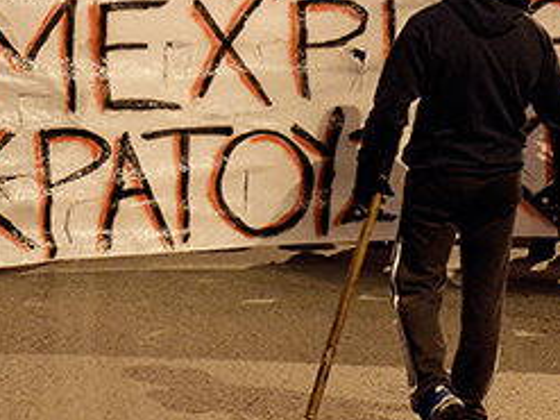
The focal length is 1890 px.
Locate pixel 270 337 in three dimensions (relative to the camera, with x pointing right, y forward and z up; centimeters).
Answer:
(-4, 850, -57)

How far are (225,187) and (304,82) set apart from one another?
25.7 inches

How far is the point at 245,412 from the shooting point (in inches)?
274

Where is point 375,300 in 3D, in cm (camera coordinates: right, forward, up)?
(48, 964, -46)

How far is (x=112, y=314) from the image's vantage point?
8.94m

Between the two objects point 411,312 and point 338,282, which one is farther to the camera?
point 338,282

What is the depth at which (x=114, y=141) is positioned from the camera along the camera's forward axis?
952cm

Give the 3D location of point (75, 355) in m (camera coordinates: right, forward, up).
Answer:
(-0.86, 7.93, -0.61)

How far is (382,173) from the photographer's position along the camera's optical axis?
6.62 metres

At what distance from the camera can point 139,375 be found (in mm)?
7570

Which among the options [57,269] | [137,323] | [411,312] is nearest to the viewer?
[411,312]

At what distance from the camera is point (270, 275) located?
10.4 m

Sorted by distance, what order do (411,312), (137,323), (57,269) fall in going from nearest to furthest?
(411,312) < (137,323) < (57,269)

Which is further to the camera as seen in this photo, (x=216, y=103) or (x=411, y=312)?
(x=216, y=103)

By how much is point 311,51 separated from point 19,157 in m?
1.58

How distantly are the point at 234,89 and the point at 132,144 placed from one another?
0.58 m

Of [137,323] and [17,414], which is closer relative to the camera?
[17,414]

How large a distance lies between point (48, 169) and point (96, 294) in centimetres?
68

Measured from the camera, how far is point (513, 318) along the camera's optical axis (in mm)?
9113

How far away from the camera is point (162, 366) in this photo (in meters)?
7.76

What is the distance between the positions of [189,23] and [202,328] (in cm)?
169

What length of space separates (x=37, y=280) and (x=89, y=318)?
1132mm

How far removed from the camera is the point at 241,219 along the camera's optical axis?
9364 mm
